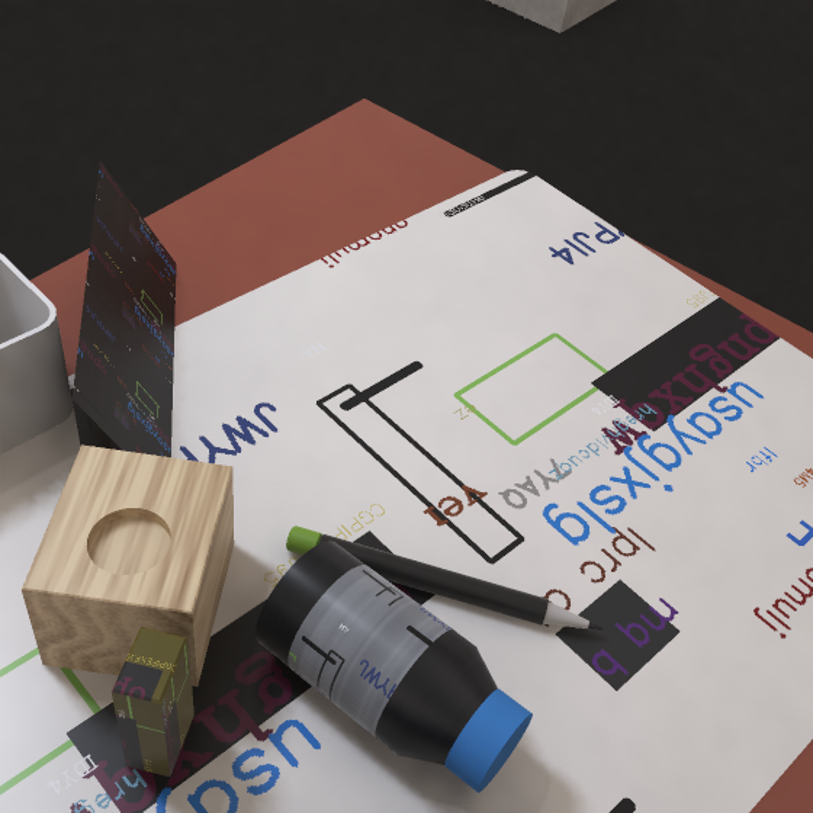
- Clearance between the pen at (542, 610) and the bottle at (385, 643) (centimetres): 1.1cm
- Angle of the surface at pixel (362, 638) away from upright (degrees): 66°
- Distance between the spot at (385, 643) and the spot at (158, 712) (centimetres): 7.2cm
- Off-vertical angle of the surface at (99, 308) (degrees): 27°
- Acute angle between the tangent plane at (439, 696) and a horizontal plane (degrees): 34°
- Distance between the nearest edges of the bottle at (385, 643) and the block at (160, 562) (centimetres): 1.8cm
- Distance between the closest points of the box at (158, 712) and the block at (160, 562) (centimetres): 0.9cm
